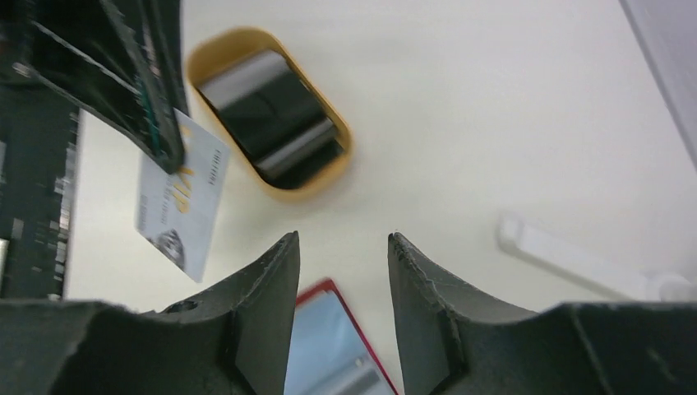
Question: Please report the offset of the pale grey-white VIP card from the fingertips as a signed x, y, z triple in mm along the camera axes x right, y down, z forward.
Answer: -81, -18, 26

